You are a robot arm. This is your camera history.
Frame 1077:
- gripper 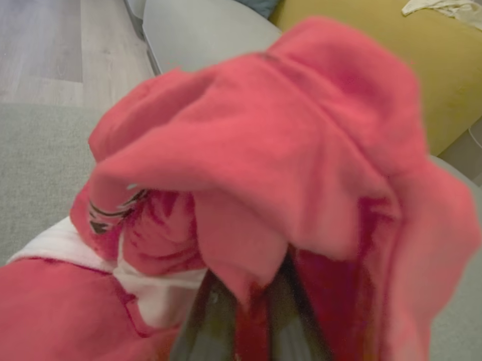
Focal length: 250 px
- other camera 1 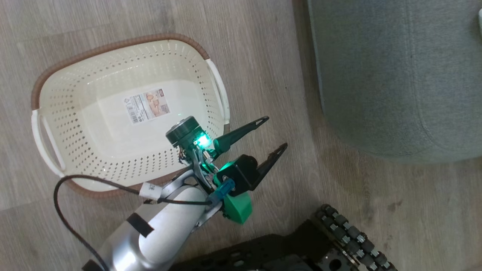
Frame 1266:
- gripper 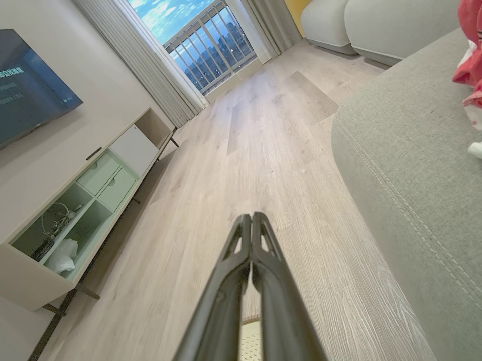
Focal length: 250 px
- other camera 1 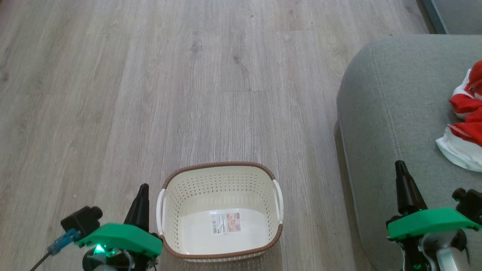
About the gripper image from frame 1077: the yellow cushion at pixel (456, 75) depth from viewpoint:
67.1 cm
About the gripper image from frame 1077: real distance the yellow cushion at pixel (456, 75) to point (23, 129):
95.9 cm
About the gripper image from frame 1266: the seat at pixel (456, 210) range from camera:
19.9 cm
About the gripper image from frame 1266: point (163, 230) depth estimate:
141.7 cm
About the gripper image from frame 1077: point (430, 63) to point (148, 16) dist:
113.5 cm
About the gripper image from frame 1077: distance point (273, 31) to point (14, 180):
104.8 cm
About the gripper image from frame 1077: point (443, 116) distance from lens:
72.7 cm
